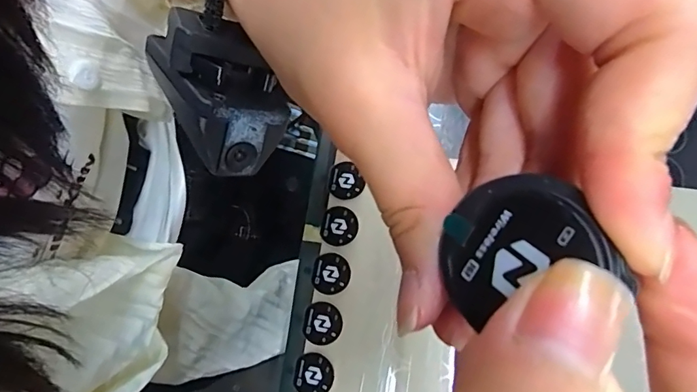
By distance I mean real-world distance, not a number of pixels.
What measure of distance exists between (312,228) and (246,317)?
0.119 metres

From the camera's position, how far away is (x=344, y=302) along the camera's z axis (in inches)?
10.70

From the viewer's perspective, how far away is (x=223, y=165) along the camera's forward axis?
157mm

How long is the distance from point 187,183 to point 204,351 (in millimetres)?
134

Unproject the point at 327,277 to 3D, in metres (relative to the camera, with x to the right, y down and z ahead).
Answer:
(-0.012, 0.049, 0.277)

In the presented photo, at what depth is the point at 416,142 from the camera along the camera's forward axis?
0.088 m

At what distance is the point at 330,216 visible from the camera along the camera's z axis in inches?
11.23

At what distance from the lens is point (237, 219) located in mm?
405

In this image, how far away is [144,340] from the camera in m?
0.260

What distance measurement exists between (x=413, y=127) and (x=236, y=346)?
33.3 cm

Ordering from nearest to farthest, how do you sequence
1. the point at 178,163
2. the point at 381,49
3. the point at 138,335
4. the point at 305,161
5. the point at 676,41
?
the point at 676,41, the point at 381,49, the point at 138,335, the point at 178,163, the point at 305,161

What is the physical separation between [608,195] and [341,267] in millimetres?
219

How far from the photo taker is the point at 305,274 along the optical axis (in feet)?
0.924

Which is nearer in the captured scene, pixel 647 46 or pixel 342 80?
pixel 647 46

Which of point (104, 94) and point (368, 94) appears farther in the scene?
point (104, 94)

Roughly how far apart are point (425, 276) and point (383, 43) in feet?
0.145

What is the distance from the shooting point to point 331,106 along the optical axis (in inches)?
3.64

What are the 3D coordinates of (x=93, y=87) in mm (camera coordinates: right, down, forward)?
(-110, -47, 201)

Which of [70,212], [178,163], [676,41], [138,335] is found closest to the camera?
[676,41]

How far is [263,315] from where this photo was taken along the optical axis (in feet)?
1.261

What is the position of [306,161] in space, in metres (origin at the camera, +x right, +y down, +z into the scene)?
(-0.037, -0.030, 0.412)

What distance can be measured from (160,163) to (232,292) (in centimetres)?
10.9

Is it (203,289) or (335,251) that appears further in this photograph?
(203,289)
